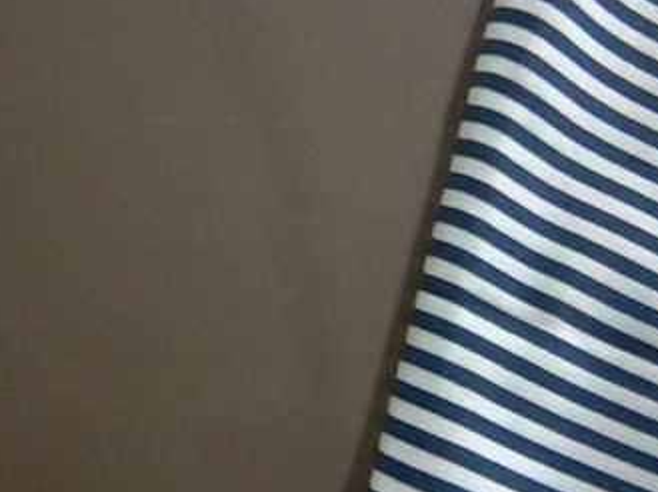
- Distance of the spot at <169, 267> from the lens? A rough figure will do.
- about 7in
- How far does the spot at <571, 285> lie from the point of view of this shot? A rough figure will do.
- about 8in
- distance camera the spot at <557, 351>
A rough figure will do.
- about 8in
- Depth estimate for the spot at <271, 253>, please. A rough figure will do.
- about 7in
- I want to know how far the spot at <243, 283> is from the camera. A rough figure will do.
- about 7in
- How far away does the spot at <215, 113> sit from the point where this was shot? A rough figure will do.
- about 7in
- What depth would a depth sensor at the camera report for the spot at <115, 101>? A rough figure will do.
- about 7in
